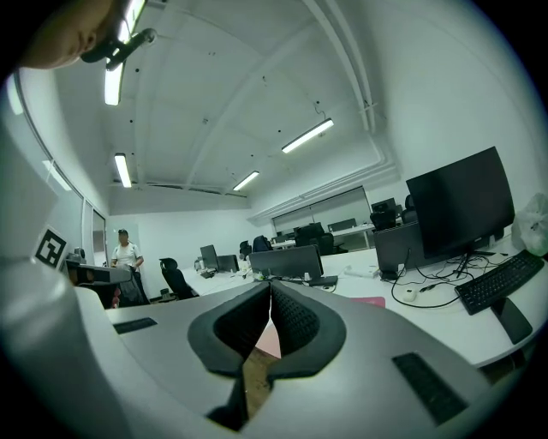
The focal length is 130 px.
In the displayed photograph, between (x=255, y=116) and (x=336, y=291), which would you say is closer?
(x=336, y=291)

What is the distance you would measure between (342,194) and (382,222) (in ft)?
5.256

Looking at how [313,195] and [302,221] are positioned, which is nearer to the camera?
[313,195]

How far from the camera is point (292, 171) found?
4.248 metres

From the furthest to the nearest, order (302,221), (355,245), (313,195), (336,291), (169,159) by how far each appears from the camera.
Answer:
(302,221) > (313,195) > (355,245) > (169,159) > (336,291)

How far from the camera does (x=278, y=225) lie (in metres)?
5.229

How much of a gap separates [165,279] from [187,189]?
3651 millimetres

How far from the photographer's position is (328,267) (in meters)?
1.016

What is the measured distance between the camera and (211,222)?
4406mm

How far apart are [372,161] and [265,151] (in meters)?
2.875

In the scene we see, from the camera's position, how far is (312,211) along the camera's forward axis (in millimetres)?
4203

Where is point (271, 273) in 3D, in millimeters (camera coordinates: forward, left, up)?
(1153, 12, -532)

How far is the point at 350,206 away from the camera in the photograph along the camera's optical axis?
337.1 cm

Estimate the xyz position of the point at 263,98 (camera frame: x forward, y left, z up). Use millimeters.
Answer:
(1843, 177, 2130)

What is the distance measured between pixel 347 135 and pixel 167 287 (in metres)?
6.631

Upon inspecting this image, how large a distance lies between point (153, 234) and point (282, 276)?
13.405 feet

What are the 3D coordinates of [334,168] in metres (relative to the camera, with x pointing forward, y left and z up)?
(3.362, -1.738, 1.377)

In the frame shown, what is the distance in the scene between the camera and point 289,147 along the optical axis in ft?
8.370

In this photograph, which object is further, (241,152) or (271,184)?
(271,184)

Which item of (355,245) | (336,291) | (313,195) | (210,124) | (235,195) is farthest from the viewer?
(235,195)

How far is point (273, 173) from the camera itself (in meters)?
4.652

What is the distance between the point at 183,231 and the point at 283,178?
3.833 metres

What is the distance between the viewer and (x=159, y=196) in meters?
3.381
